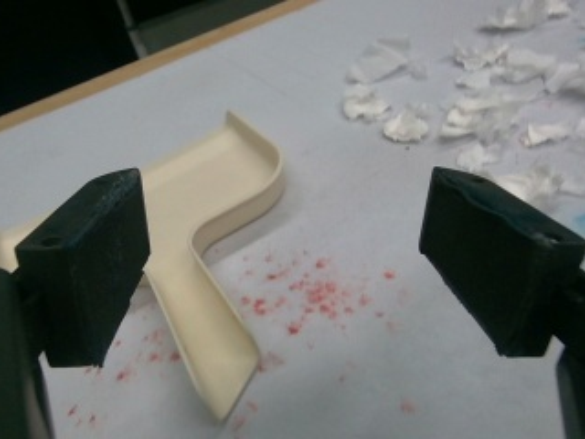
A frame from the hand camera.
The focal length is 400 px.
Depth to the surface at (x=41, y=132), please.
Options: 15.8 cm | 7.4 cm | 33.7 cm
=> 33.7 cm
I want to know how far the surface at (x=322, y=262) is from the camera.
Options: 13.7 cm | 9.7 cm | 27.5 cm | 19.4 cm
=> 19.4 cm
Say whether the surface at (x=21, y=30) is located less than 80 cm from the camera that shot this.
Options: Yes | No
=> No
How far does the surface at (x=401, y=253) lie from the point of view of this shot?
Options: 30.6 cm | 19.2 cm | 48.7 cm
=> 19.2 cm
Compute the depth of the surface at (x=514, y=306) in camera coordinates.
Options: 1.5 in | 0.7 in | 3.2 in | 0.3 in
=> 3.2 in
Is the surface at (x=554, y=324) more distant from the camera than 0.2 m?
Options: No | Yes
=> No
